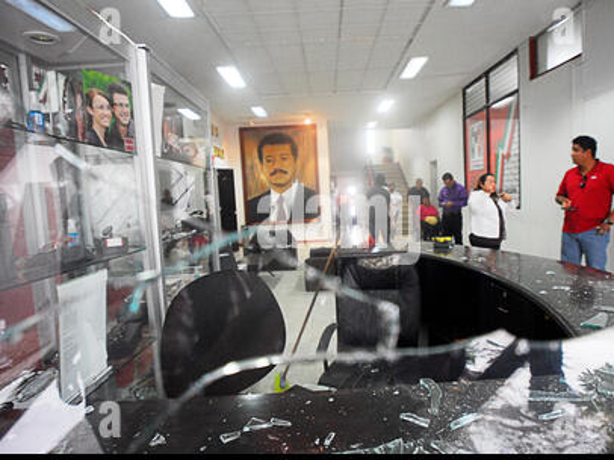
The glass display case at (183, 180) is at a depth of 2.3 metres.
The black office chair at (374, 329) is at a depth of 2.3 metres.
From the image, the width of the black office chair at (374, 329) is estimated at 0.6 metres.
